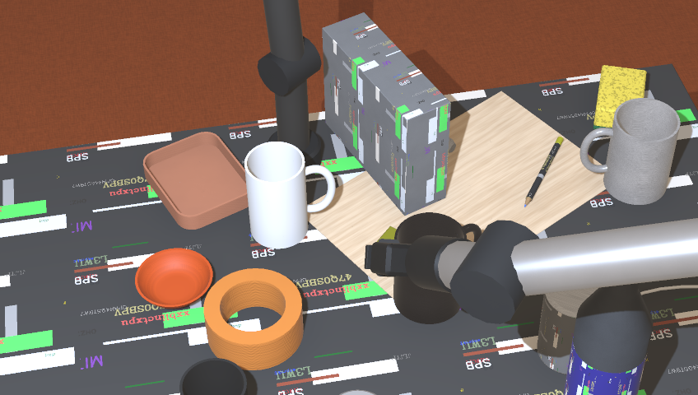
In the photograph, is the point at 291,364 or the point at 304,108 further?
the point at 304,108

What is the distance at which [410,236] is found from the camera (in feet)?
5.263

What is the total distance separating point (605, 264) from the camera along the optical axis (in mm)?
1075

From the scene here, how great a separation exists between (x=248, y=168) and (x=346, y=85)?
0.586 ft

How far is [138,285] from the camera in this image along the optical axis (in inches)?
63.92

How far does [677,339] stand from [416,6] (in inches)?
60.56

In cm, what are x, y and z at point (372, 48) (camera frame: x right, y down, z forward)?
(2.9, -18.5, 170.1)

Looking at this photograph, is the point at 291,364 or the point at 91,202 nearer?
the point at 291,364

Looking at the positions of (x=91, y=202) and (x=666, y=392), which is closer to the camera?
(x=666, y=392)

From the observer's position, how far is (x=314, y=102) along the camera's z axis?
2.777 metres

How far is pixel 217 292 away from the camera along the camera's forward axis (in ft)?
5.190

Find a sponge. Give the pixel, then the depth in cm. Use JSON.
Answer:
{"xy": [616, 92], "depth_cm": 182.9}

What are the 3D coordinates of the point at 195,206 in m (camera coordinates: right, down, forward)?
(-0.196, 0.012, 1.741)

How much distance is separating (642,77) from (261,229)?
57.1cm

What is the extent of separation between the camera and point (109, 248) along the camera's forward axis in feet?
5.566

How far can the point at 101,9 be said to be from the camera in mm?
2999

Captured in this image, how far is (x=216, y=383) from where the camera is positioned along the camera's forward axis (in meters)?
1.507

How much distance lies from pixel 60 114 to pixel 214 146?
40.57 inches
